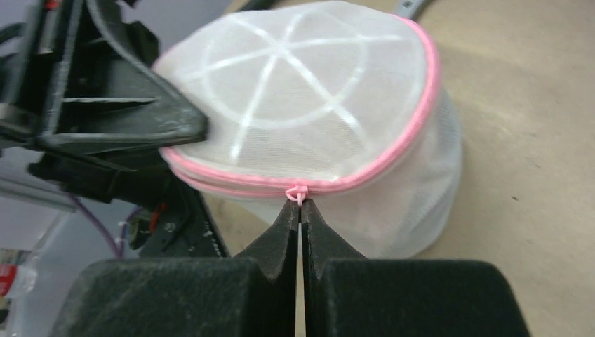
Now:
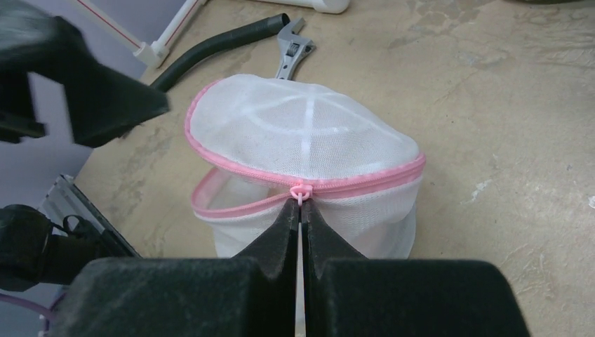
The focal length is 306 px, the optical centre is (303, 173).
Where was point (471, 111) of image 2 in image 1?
out of view
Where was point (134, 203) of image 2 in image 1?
hidden
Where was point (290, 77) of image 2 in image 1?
[411, 20]
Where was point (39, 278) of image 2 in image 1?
[113, 197]
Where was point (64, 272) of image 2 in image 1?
[136, 196]
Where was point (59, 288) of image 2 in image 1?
[136, 203]
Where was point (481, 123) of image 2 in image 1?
out of view
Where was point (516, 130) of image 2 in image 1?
out of view
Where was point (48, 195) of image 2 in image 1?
hidden
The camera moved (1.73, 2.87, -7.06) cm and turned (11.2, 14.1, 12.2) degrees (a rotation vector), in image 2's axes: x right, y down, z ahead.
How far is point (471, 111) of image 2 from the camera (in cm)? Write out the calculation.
Same point in image 1: out of view, so can't triangulate
Depth ~ 26.9 cm
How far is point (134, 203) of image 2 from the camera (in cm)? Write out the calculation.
Same point in image 1: hidden, so can't triangulate
Depth ~ 47.2 cm
